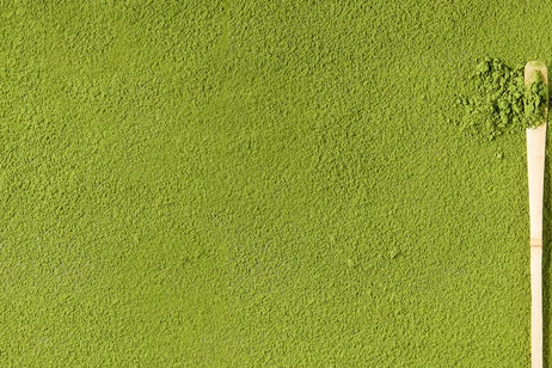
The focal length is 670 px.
The physical width of the clump of matcha powder comes out to 0.043 m.
The range from the camera to the clump of matcha powder is 0.323 m.
